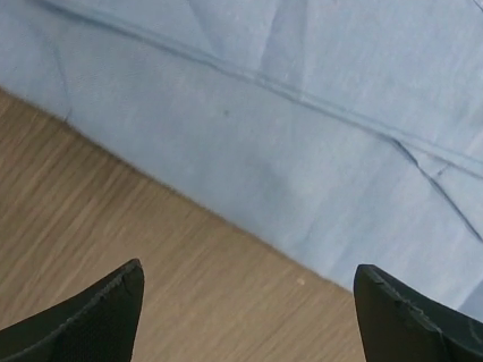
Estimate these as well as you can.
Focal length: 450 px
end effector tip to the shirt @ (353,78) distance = 3.6 inches.
